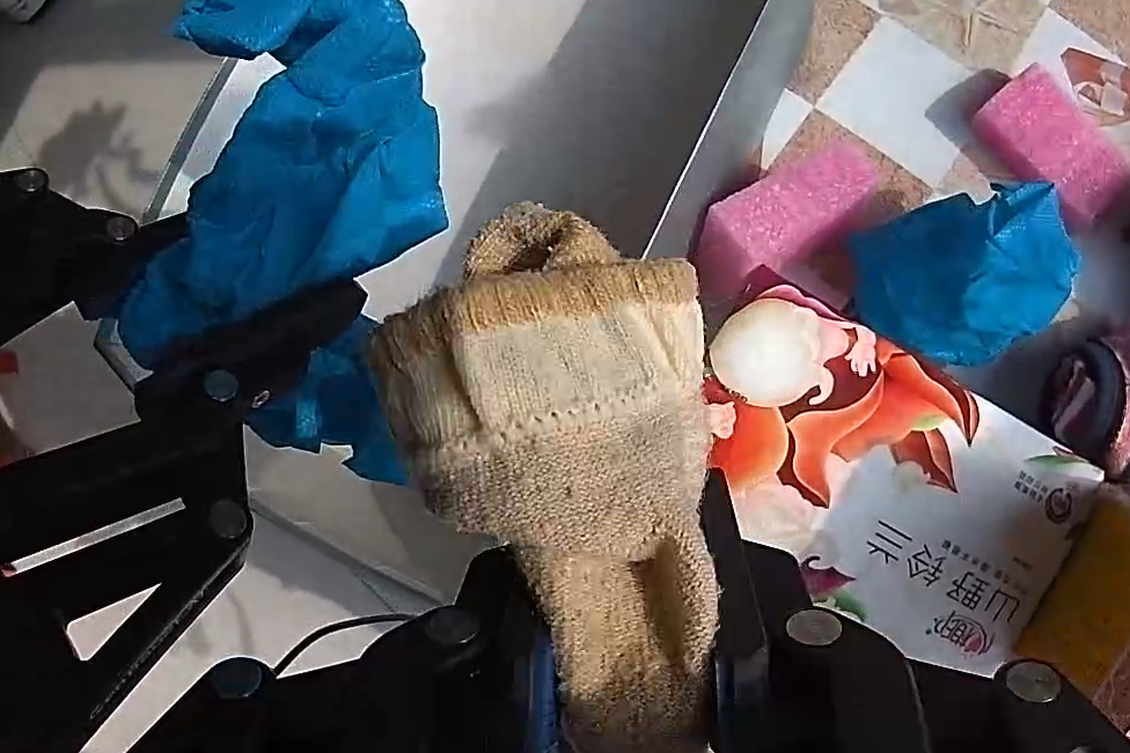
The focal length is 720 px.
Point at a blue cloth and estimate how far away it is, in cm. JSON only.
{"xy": [959, 281], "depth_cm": 22.1}
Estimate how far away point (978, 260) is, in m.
0.21
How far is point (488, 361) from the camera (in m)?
0.08
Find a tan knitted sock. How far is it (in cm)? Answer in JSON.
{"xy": [541, 385], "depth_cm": 8.5}
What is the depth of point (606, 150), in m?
0.32
